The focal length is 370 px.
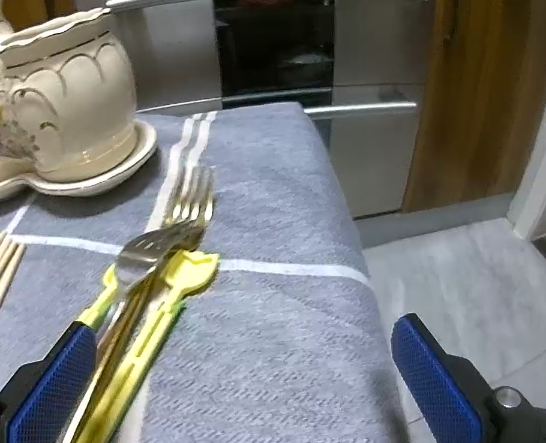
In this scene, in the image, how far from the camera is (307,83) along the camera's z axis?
59.1cm

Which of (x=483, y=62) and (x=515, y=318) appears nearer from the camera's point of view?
(x=483, y=62)

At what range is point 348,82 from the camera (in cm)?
60.6

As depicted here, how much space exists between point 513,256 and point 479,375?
1.008 metres

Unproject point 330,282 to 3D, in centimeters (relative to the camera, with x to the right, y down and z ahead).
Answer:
(2.8, 2.9, 17.6)

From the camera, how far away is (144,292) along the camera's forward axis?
0.541 ft

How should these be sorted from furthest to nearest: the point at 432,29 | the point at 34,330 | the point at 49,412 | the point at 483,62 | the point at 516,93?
the point at 516,93 → the point at 483,62 → the point at 432,29 → the point at 34,330 → the point at 49,412

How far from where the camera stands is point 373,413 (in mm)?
124

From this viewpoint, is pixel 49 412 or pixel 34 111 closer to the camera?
pixel 49 412

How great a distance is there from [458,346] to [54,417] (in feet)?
2.572

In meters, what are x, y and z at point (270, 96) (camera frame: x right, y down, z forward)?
(-0.002, -0.208, 0.590)

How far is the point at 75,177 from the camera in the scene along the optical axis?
0.689 ft

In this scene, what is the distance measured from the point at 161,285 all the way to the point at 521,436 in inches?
6.36

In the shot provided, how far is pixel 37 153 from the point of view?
7.50 inches

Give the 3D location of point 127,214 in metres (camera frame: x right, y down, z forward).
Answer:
(-0.091, -0.004, 0.220)

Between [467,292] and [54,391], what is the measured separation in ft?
2.918

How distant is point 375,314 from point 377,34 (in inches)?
21.60

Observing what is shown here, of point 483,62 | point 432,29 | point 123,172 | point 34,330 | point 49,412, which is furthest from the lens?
point 483,62

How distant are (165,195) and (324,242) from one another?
10.8cm

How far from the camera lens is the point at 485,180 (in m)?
0.859

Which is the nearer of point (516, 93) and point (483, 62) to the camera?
point (483, 62)

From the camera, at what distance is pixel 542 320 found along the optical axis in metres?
0.701

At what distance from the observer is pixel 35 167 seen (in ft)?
0.703
